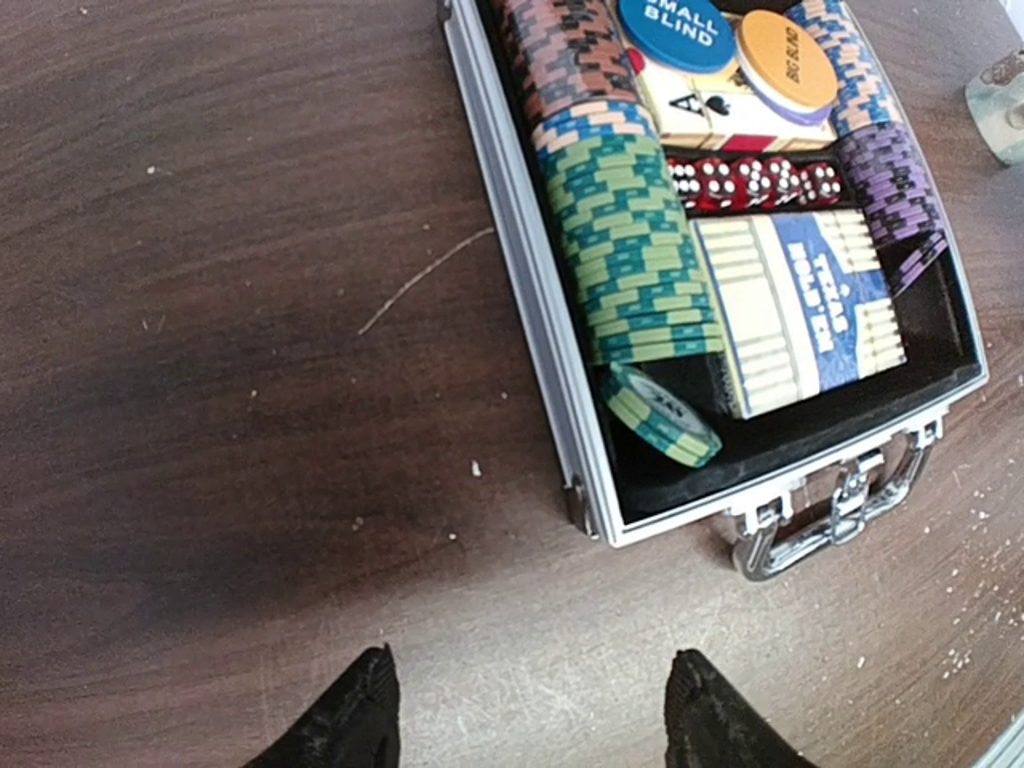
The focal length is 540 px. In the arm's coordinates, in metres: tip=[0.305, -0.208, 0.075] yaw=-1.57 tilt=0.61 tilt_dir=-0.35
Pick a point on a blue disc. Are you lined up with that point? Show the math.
Blue disc: at (684, 32)
Spot straight below the gripper: (478, 602)
Offset right in the picture ≈ 0.063 m
Offset up in the picture ≈ 0.195 m
Picture right, in the arm's axes = (cos(yaw), sin(yaw)) = (cos(-1.57), sin(-1.57)) = (0.001, -1.000)
Picture up, in the arm's axes = (-sin(yaw), cos(yaw)) = (1.000, 0.001)
Move = offset right × picture right + offset up × picture up = 0.063 × (0.001, -1.000) + 0.195 × (1.000, 0.001) = (0.195, -0.063) m
Target = tip + move = (0.305, -0.208) + (0.195, -0.063) = (0.500, -0.271) m
Length of the move = √(0.195² + (-0.063)²) = 0.205 m
Lined up (within 0.02 m)? 0.205 ≥ 0.02, so no
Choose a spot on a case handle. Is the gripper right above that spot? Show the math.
Case handle: at (762, 559)
Spot straight below the gripper: (478, 602)
Offset right in the picture ≈ 0.091 m
Offset up in the picture ≈ 0.011 m
Picture right, in the arm's axes = (cos(yaw), sin(yaw)) = (cos(-1.57), sin(-1.57)) = (0.001, -1.000)
Picture up, in the arm's axes = (-sin(yaw), cos(yaw)) = (1.000, 0.001)
Move = offset right × picture right + offset up × picture up = 0.091 × (0.001, -1.000) + 0.011 × (1.000, 0.001) = (0.011, -0.091) m
Target = tip + move = (0.305, -0.208) + (0.011, -0.091) = (0.316, -0.299) m
Length of the move = √(0.011² + (-0.091)²) = 0.092 m
Lined up (within 0.02 m)? 0.092 ≥ 0.02, so no
